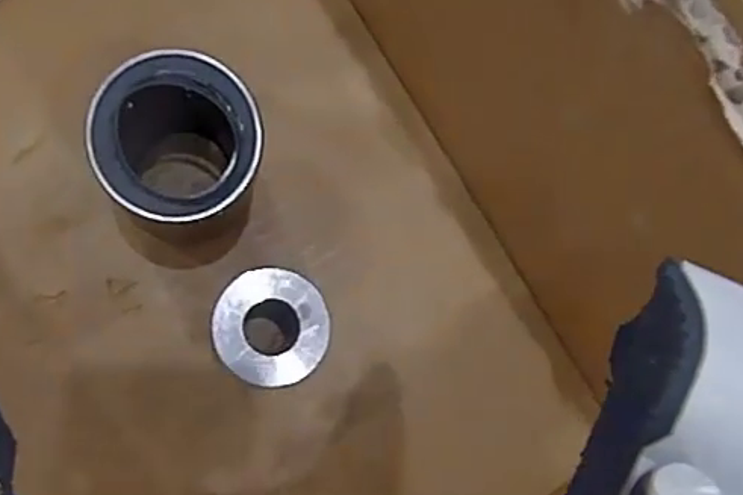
**Would the black cylindrical sleeve make it through a 6.6 centimetres-wide passage? (yes/no)**
Yes

